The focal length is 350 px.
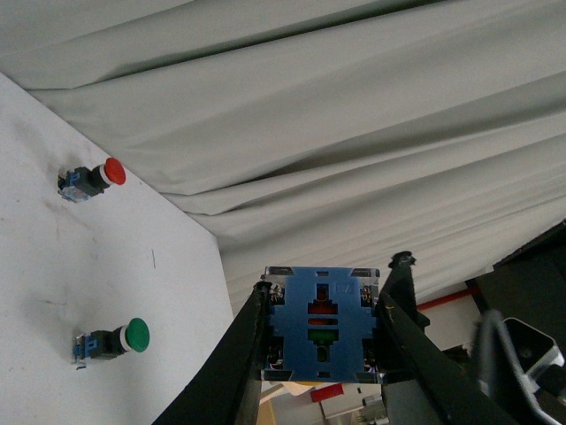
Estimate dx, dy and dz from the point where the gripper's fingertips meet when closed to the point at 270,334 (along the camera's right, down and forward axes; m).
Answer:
(-0.012, 0.008, -0.013)

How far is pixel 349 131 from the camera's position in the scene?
65.1 cm

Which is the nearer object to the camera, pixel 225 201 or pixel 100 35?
pixel 100 35

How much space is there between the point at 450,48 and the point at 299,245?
675 mm

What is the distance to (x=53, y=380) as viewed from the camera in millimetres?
351

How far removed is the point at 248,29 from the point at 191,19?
0.065 metres

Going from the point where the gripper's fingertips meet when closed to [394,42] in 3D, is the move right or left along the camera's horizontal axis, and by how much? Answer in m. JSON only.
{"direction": "right", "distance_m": 0.146}

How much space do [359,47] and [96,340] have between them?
0.488m

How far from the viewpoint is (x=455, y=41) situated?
1.694 feet

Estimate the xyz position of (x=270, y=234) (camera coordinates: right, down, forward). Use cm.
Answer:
(-3.8, 4.8, 102.9)

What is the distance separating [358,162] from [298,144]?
151 mm

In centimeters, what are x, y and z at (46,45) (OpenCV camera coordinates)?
(-25.4, -18.4, 37.4)

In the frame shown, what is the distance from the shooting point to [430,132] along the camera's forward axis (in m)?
0.710

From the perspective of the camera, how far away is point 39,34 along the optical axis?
36.1 centimetres

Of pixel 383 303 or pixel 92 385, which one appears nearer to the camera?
pixel 383 303

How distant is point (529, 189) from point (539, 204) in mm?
225

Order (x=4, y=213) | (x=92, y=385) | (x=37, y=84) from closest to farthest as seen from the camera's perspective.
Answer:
(x=4, y=213) < (x=92, y=385) < (x=37, y=84)

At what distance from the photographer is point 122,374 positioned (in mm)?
448

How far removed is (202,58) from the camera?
433 mm

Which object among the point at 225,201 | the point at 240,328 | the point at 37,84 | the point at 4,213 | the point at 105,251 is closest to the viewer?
the point at 240,328

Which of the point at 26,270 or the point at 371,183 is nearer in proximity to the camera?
the point at 26,270

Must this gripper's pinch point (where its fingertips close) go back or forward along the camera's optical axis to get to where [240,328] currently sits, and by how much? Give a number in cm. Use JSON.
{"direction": "back", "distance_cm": 2.2}

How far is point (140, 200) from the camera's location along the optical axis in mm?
647

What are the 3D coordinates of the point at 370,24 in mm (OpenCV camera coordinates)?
(111, -248, 449)

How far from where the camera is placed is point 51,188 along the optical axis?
0.437 meters

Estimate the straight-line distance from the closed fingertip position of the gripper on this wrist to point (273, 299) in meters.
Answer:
0.014

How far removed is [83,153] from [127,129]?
0.074 metres
